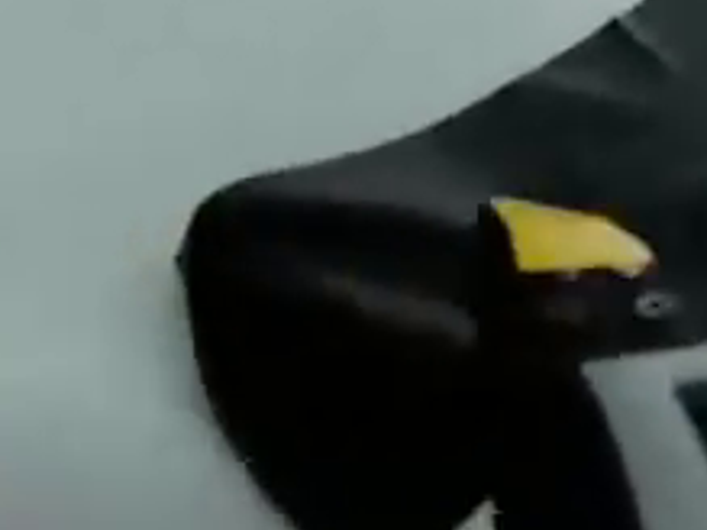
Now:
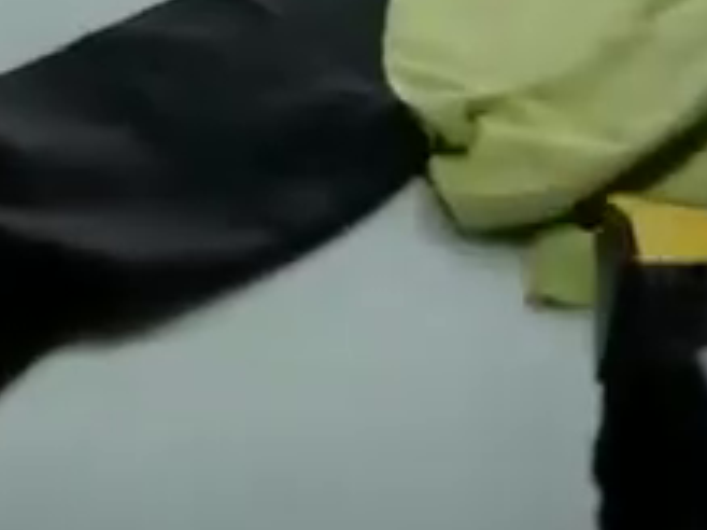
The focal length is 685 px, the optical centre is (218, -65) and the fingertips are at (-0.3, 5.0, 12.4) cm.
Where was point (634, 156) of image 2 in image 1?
out of view
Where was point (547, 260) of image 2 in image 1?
out of view
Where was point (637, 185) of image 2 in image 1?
out of view
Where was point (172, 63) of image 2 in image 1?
[598, 127]
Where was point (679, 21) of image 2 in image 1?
out of view
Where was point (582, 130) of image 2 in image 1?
out of view
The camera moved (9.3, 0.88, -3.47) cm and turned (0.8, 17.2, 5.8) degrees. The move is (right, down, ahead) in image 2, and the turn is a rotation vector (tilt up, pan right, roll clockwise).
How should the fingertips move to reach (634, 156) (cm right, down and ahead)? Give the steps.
Match in image 1: out of view, so can't triangulate
Depth by eye: about 21.0 cm
Right of the camera: about 15.4 cm
Down from the camera: about 8.2 cm
From the fingertips = (right, down, depth) - fingertips = (15.4, 8.2, 21.0) - (-0.3, 5.0, 12.4) = (15.7, 3.2, 8.6) cm
Between the fingers? no
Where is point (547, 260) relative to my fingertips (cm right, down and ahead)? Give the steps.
Match in image 1: out of view, so can't triangulate
Depth by eye: about 20.7 cm
Right of the camera: about 11.9 cm
Down from the camera: about 11.8 cm
From the fingertips = (right, down, depth) - fingertips = (11.9, 11.8, 20.7) - (-0.3, 5.0, 12.4) = (12.2, 6.8, 8.3) cm
Between the fingers? no
